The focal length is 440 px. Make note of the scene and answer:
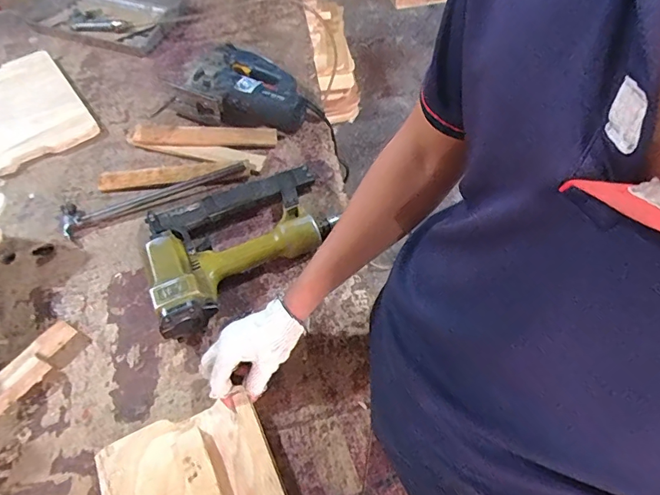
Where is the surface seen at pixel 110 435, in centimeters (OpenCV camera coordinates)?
(-27.2, 23.4, 56.8)

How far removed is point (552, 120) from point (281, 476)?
1.622 feet

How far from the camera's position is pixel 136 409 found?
0.58 metres

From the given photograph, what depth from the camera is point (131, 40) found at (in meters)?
0.96

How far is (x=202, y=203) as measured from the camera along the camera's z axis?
707 millimetres

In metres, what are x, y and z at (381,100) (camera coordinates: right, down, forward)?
(0.223, -0.632, 1.858)

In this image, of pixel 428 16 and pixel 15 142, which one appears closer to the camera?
pixel 15 142

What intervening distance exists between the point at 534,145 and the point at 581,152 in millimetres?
34

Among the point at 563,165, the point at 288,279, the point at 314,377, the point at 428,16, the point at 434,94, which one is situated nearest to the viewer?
the point at 563,165

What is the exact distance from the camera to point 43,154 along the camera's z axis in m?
0.81

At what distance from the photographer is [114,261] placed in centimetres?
69.5

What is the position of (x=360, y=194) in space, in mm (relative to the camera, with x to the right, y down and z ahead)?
(35, -61, 498)

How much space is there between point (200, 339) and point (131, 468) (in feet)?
0.55

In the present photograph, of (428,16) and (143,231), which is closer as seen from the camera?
(143,231)

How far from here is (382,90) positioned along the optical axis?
6.169 ft

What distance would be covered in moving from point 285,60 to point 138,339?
0.62m

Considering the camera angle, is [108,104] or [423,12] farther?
[423,12]

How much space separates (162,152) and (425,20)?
172.0 cm

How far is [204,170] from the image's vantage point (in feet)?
2.50

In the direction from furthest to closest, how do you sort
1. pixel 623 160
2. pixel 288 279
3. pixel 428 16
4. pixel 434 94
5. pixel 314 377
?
pixel 428 16 > pixel 288 279 > pixel 314 377 > pixel 434 94 > pixel 623 160

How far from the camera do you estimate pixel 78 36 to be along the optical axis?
0.99m

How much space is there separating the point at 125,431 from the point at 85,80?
70.3 centimetres

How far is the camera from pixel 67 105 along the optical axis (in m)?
0.85
